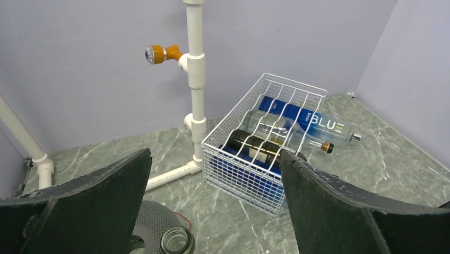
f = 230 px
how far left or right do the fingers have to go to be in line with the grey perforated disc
128 millimeters left, roughly.

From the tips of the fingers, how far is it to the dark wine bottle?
Looks like 449 millimeters.

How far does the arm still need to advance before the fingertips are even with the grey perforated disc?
Roughly 63 millimeters ahead of the tips.

